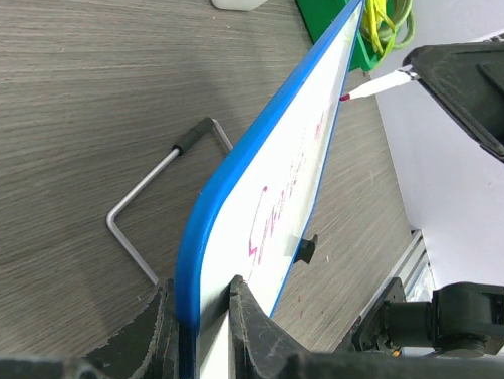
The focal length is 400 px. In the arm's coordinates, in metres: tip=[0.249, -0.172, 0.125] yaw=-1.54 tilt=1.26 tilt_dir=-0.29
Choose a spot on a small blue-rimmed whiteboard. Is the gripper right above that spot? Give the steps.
Small blue-rimmed whiteboard: pixel (253, 208)
Where the gripper would land: (62, 307)
Offset right in the image ~ 0.003 m
Offset up in the image ~ 0.028 m
Image right, in the arm's axes = (cos(yaw), sin(yaw)) = (cos(-1.54), sin(-1.54)) = (0.031, -1.000)
Image up, in the arm's axes = (-sin(yaw), cos(yaw)) = (1.000, 0.031)
Move = offset right * image right + offset up * image up = 0.003 * (0.031, -1.000) + 0.028 * (1.000, 0.031) = (0.028, -0.002) m
New position = tip + move = (0.249, -0.172) + (0.028, -0.002) = (0.277, -0.174) m
Length of the move = sqrt(0.028**2 + (-0.002)**2) = 0.028 m
Lined up (within 0.02 m)? 0.028 >= 0.02, so no
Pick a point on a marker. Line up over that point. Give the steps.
Marker: pixel (405, 74)
Where the gripper would land: (62, 307)
Offset right in the image ~ 0.132 m
Offset up in the image ~ 0.142 m
Image right, in the arm's axes = (cos(yaw), sin(yaw)) = (cos(-1.54), sin(-1.54)) = (0.031, -1.000)
Image up, in the arm's axes = (-sin(yaw), cos(yaw)) = (1.000, 0.031)
Move = offset right * image right + offset up * image up = 0.132 * (0.031, -1.000) + 0.142 * (1.000, 0.031) = (0.146, -0.128) m
New position = tip + move = (0.249, -0.172) + (0.146, -0.128) = (0.395, -0.300) m
Length of the move = sqrt(0.146**2 + (-0.128)**2) = 0.194 m
Lined up already (within 0.02 m)? 0.194 >= 0.02, so no
